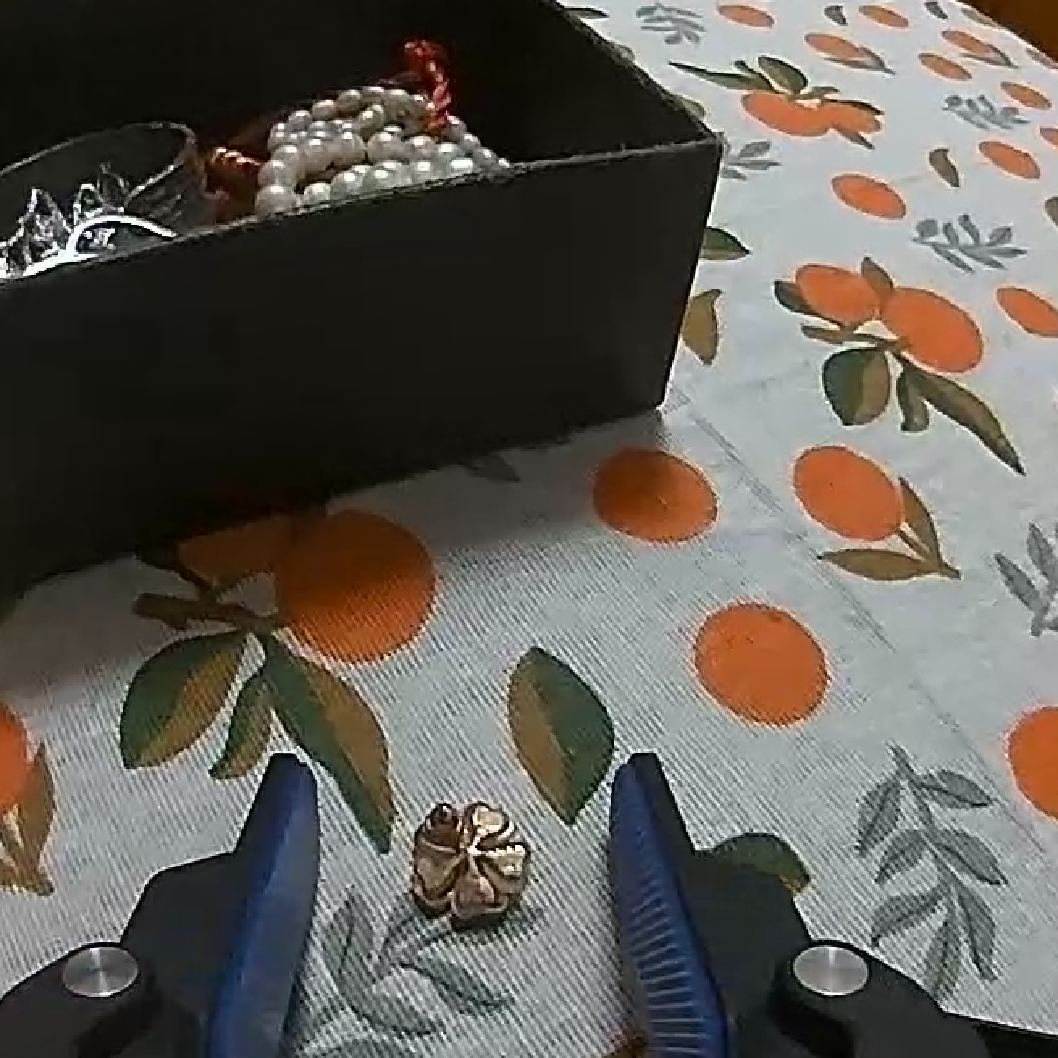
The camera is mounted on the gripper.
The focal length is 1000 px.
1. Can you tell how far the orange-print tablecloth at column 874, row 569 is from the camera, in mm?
That's 160 millimeters.
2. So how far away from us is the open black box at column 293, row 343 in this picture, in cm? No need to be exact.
It's roughly 13 centimeters from the lens.
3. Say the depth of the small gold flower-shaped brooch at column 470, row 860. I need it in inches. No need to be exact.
I'd say 5 inches.
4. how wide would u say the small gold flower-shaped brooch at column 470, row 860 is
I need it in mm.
Probably around 15 millimeters.
